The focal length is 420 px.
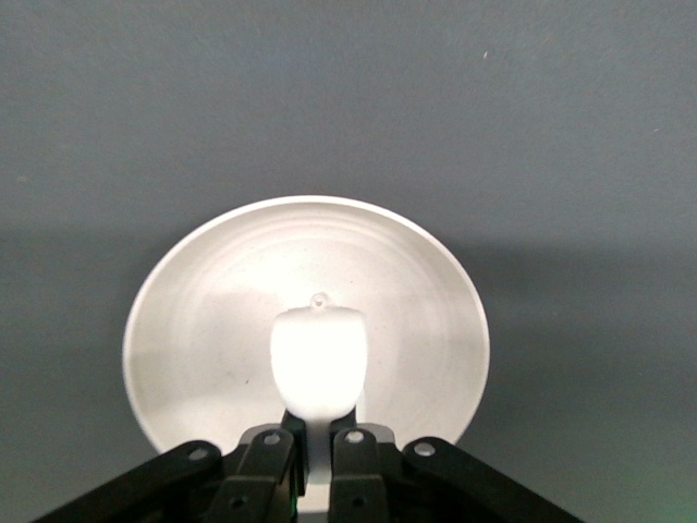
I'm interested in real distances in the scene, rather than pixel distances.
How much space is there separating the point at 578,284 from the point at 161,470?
0.244m

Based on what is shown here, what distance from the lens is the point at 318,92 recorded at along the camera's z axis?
0.692 feet

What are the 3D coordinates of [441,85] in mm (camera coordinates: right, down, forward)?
(46, -92, 214)

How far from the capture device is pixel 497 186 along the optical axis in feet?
0.767

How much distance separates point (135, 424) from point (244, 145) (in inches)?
7.39

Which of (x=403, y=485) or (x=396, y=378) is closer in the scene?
(x=403, y=485)

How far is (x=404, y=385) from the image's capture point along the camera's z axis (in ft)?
0.861

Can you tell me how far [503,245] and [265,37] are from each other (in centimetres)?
16.8

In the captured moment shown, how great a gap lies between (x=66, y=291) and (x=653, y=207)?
1.115ft

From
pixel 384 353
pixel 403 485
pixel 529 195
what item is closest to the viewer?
pixel 403 485

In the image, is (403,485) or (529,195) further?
(529,195)

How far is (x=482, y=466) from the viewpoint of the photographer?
0.342ft

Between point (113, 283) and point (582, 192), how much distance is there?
269 mm

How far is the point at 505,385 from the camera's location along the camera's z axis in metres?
0.277

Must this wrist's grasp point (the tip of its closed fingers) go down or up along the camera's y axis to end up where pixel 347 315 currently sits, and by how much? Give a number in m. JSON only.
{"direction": "up", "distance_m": 0.046}

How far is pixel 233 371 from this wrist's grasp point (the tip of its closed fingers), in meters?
0.102

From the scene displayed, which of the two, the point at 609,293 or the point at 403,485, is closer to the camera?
the point at 403,485

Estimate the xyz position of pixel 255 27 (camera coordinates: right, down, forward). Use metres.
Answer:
(-0.046, -0.113, 0.199)

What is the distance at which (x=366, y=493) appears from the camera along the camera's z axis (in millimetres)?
89

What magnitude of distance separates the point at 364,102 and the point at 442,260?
9.0cm

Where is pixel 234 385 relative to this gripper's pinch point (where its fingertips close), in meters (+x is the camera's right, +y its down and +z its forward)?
(-0.059, 0.008, 0.085)

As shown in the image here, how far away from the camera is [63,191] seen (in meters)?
0.217

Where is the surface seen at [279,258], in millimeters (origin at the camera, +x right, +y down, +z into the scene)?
(-40, -4, 234)

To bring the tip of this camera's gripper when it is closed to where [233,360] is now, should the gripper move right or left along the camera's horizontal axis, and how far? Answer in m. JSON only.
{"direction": "left", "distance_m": 0.059}

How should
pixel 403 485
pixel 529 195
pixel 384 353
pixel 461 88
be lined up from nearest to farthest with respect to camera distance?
pixel 403 485 < pixel 461 88 < pixel 529 195 < pixel 384 353

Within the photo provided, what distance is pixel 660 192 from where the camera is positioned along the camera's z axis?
9.55 inches

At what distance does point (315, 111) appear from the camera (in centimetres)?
21.4
